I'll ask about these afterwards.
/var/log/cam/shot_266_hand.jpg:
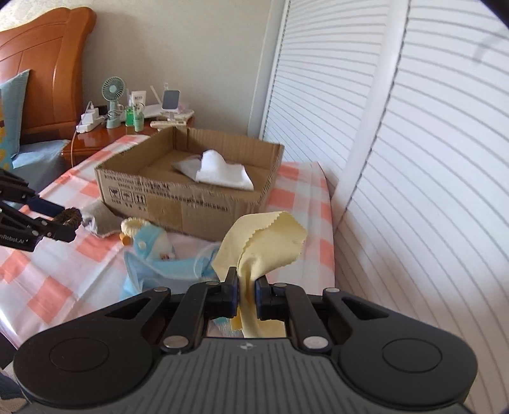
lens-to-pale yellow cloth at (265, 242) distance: 5.1 inches
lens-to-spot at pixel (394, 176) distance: 11.6 inches
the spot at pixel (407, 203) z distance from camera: 10.7 inches
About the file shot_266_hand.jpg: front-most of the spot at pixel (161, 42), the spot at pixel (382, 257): The spot at pixel (382, 257)
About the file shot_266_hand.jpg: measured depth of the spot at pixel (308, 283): 11.0 inches
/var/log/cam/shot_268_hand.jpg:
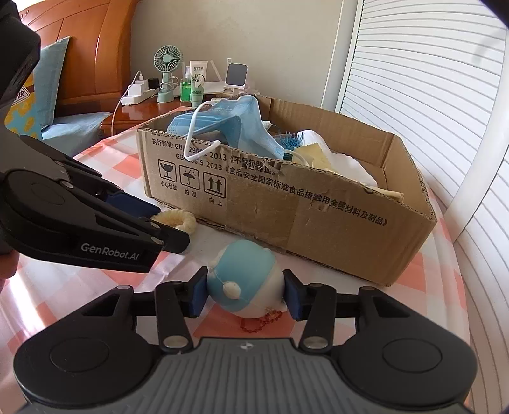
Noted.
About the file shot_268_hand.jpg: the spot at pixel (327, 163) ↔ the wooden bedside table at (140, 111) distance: 24.6 inches
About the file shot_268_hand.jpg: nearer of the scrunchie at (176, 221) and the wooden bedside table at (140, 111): The scrunchie
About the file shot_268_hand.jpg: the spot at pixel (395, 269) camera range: 5.9 inches
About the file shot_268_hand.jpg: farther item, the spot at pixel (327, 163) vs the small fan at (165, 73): The small fan at (165, 73)
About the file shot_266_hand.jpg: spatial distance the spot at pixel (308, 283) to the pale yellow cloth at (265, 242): 7.0 inches
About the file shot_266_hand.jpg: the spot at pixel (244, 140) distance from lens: 18.5 inches
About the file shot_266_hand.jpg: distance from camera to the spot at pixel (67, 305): 7.9 inches
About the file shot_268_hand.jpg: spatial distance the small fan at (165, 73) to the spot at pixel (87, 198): 30.3 inches
